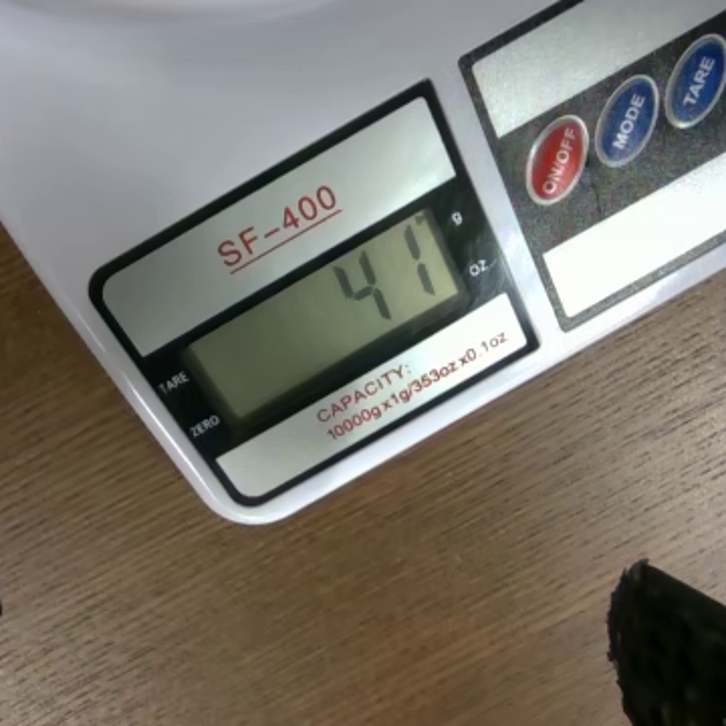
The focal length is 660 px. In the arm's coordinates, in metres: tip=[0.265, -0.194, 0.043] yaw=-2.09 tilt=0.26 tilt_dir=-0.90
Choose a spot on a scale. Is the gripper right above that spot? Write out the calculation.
Scale: at (347, 202)
Where the gripper would land: (292, 492)
Gap right in the picture ~ 0.009 m
Gap up in the picture ~ 0.056 m
Picture right, in the arm's axes = (cos(yaw), sin(yaw)) = (cos(-2.09), sin(-2.09)) = (-0.496, -0.868)
Picture up, in the arm's axes = (-sin(yaw), cos(yaw)) = (0.868, -0.496)
Move = gap right * picture right + gap up * picture up = 0.009 * (-0.496, -0.868) + 0.056 * (0.868, -0.496) = (0.044, -0.036) m
New position = tip + move = (0.265, -0.194) + (0.044, -0.036) = (0.309, -0.230) m
Length of the move = sqrt(0.044**2 + (-0.036)**2) = 0.057 m
Lined up (within 0.02 m)? 0.057 >= 0.02, so no
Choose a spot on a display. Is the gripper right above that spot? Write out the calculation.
Display: at (388, 281)
Where the gripper would land: (292, 492)
Gap right in the picture ~ 0.017 m
Gap up in the picture ~ 0.042 m
Picture right, in the arm's axes = (cos(yaw), sin(yaw)) = (cos(-2.09), sin(-2.09)) = (-0.496, -0.868)
Picture up, in the arm's axes = (-sin(yaw), cos(yaw)) = (0.868, -0.496)
Move = gap right * picture right + gap up * picture up = 0.017 * (-0.496, -0.868) + 0.042 * (0.868, -0.496) = (0.028, -0.036) m
New position = tip + move = (0.265, -0.194) + (0.028, -0.036) = (0.293, -0.230) m
Length of the move = sqrt(0.028**2 + (-0.036)**2) = 0.046 m
Lined up (within 0.02 m)? 0.046 >= 0.02, so no
